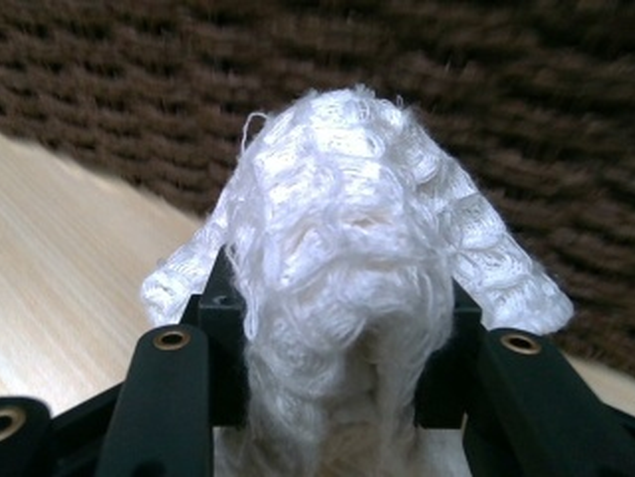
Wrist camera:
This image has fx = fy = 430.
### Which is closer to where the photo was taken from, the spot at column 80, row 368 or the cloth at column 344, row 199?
The cloth at column 344, row 199 sits closer.

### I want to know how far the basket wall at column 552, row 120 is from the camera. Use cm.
It's 9cm away.

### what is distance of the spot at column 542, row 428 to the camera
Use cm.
Looks like 5cm.

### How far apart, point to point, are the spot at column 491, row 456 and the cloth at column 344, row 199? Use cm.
Close to 5cm.

